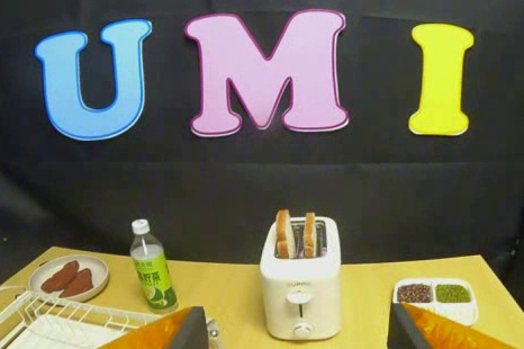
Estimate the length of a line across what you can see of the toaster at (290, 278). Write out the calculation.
Physical span ≈ 10.9 cm
Edge pixels: (262, 279), (339, 277)
Span in the image = √((339 - 262)² + (279 - 277)²) = 77 px
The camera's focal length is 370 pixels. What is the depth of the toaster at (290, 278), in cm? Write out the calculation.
Depth = focal length × physical span / span in the image = 370 × 10.9 / 77 = 52.4 cm
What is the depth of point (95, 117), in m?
0.754
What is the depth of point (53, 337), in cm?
46.7
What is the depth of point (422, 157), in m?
0.843
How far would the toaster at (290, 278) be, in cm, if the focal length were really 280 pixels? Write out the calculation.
Depth = focal length × physical span / span in the image = 280 × 10.9 / 77 = 39.6 cm
